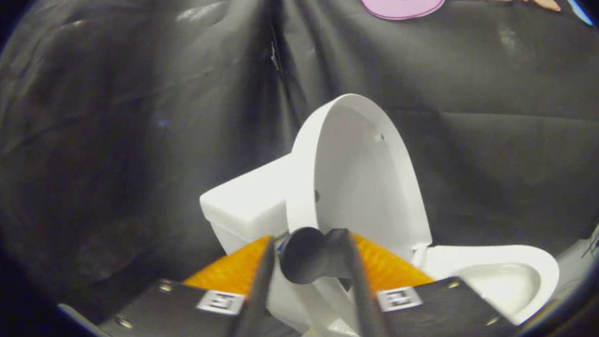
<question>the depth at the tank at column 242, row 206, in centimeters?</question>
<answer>Around 20.8 cm.</answer>
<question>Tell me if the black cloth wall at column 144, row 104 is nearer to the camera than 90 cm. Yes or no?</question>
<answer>Yes.</answer>
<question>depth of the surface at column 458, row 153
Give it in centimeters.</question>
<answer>Around 52.0 cm.</answer>
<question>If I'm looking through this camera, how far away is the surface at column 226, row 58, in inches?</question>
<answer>Around 19.1 in.</answer>
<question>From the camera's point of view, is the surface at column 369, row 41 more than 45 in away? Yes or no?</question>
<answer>No.</answer>
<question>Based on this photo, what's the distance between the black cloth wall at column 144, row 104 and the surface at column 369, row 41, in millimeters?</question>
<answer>Around 661 mm.</answer>
